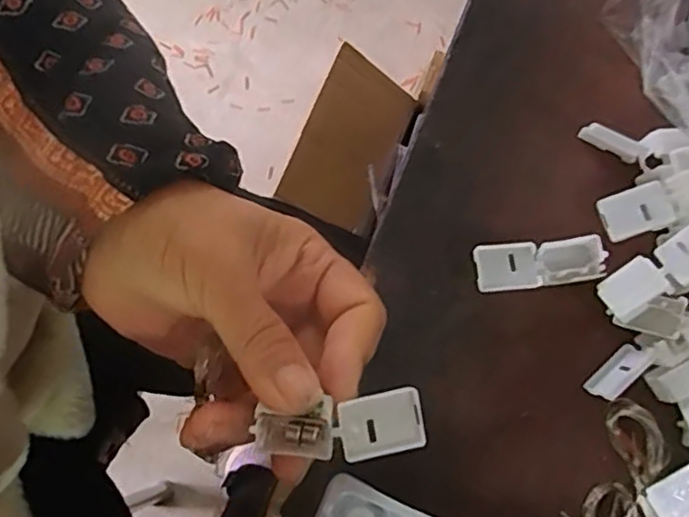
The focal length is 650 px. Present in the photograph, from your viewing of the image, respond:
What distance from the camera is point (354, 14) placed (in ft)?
3.57

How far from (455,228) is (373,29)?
877 millimetres

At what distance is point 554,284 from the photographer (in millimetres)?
285

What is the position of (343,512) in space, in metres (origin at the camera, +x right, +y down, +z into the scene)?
(-0.001, 0.094, 0.245)

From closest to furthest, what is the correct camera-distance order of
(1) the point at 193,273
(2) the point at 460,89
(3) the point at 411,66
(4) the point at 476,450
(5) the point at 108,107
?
(1) the point at 193,273 → (5) the point at 108,107 → (4) the point at 476,450 → (2) the point at 460,89 → (3) the point at 411,66

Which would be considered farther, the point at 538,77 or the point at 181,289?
the point at 538,77

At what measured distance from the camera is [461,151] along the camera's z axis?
0.30m

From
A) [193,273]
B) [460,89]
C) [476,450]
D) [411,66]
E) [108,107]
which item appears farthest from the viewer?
[411,66]

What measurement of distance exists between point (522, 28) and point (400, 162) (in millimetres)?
524

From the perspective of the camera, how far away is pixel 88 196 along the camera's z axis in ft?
0.75

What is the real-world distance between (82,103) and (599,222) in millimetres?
218

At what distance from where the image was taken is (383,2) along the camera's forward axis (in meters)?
1.09

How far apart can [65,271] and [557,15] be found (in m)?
0.25

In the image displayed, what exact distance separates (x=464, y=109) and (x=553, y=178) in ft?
0.17

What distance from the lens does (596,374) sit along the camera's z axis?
0.912ft

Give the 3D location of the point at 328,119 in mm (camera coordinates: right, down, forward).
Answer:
(-20, -176, 824)

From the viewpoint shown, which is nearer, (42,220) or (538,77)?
(42,220)

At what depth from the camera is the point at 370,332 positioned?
23.7 centimetres

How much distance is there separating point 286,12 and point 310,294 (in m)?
0.94

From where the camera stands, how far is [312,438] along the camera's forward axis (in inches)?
8.52

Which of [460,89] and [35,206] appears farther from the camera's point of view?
[460,89]

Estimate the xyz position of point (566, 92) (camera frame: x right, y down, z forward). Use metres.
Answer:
(0.104, -0.078, 0.305)

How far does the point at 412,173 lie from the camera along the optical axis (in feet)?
0.98
